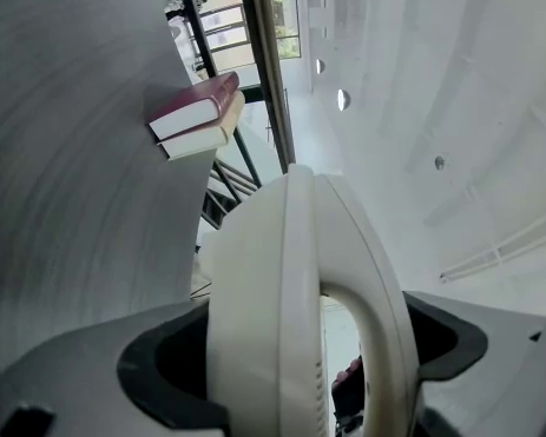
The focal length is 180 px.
(1) the depth at pixel x=258, y=112, in metres? Roughly is fine. Tell me briefly.
Solution: 5.8 metres, roughly.
(2) Pick the farther one: pixel x=315, y=64 or pixel x=243, y=181. Tell me briefly.
Solution: Pixel x=315, y=64.
(3) Of pixel x=381, y=192 and pixel x=422, y=222, which has the smaller depth? Tell me briefly.
Solution: The nearer one is pixel x=422, y=222.
